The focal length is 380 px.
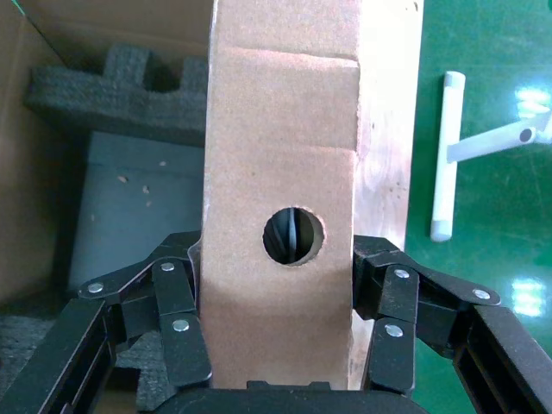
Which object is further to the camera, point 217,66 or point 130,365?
point 130,365

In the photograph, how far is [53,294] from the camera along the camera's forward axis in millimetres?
420

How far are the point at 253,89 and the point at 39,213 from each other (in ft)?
1.335

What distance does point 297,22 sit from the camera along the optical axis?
12.4 centimetres

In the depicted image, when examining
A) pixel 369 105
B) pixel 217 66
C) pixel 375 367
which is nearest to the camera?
pixel 375 367

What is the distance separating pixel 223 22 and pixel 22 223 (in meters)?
0.384

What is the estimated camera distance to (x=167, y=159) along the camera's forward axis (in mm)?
462

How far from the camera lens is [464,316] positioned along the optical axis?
0.107 metres

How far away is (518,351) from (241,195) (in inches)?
3.24

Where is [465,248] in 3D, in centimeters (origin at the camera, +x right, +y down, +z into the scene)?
(28.5, 6.3, 58.9)

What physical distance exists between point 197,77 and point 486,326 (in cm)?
37.2

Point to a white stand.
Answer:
(445, 155)

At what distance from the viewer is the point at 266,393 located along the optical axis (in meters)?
0.069

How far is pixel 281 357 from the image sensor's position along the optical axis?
0.404 feet

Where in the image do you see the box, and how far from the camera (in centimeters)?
(276, 155), 12.3 centimeters

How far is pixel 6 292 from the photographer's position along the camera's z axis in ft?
1.225

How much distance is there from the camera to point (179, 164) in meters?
0.465

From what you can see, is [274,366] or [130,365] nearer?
[274,366]

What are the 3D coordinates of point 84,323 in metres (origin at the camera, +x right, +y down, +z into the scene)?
(-0.047, 0.029, 0.088)
